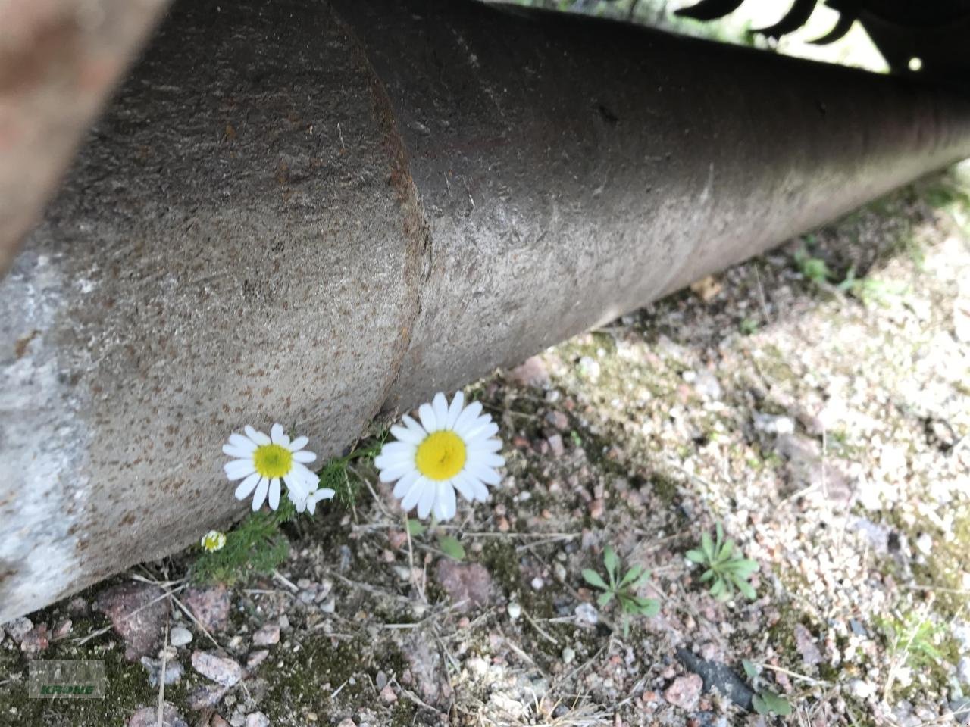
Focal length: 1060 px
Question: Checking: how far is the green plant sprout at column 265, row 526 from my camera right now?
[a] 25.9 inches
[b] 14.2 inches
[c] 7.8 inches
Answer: b

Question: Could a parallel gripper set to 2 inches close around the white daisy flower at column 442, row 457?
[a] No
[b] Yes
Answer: b

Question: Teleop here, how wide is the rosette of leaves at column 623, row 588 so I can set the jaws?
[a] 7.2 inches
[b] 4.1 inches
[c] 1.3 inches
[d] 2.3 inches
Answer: c

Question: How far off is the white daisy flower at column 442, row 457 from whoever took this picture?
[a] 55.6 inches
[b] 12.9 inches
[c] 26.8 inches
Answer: b

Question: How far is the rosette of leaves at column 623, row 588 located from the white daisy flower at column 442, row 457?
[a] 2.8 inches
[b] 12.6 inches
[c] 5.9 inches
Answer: c

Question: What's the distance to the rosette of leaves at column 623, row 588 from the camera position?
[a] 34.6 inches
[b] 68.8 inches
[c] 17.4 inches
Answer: c

